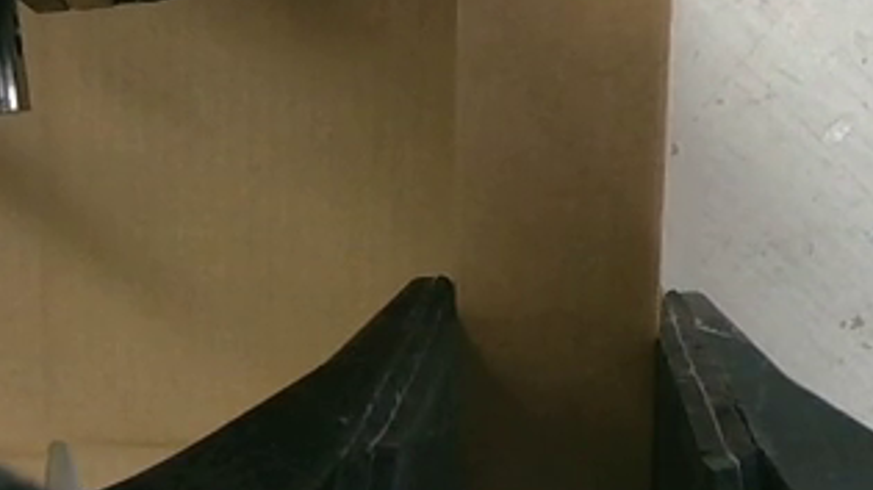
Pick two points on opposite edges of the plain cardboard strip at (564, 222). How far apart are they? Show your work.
Physical size ≈ 2.2 cm
Edge pixels: (459, 221), (658, 224)
Apparent size = √((658 − 459)² + (224 − 221)²) = 199 px
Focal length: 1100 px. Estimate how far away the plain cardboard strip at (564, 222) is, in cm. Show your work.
Distance = focal length × physical size / apparent size = 1100 × 2.2 / 199 = 12.2 cm
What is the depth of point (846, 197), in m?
0.206
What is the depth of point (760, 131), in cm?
20.5
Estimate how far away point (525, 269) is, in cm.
12.3
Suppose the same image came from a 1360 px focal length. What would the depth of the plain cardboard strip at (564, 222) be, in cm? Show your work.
Distance = focal length × physical size / apparent size = 1360 × 2.2 / 199 = 15.0 cm
